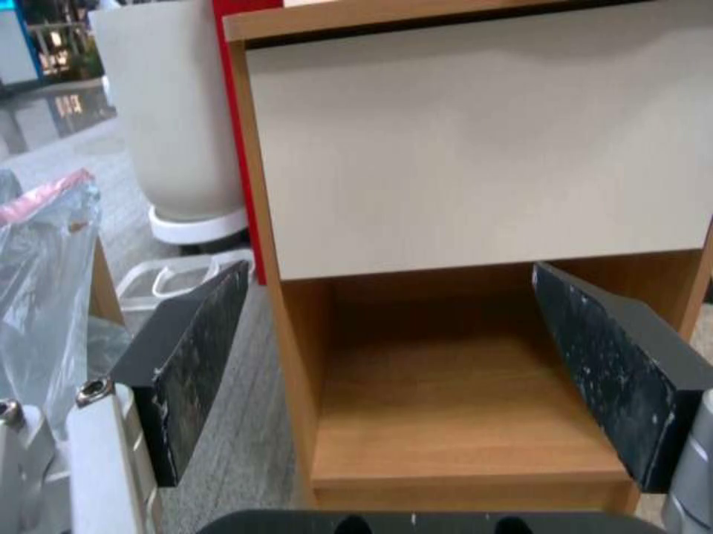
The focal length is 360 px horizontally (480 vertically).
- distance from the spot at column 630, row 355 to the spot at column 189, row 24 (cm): 94.0
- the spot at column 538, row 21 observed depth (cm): 23.8
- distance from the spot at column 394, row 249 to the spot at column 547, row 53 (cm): 15.3
